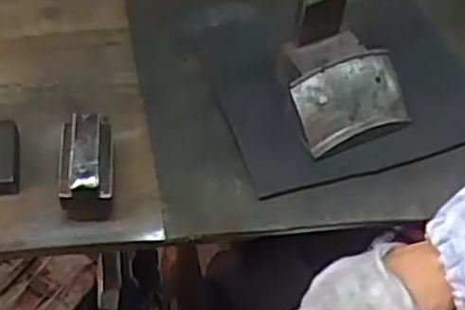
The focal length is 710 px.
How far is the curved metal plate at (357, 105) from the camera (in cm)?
56.3
